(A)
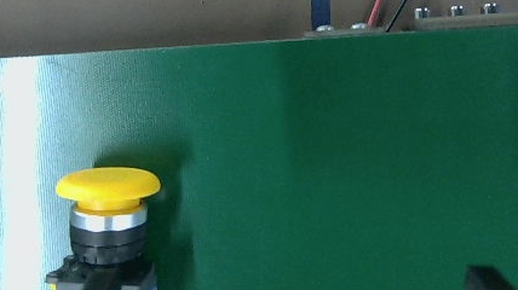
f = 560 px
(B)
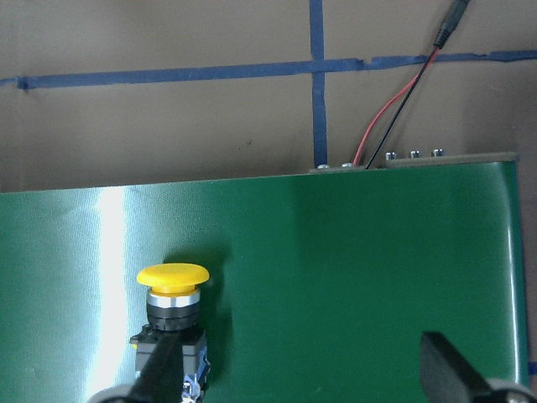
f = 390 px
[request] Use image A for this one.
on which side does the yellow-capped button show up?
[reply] Left.
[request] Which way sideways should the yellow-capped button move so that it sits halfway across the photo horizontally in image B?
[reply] Right.
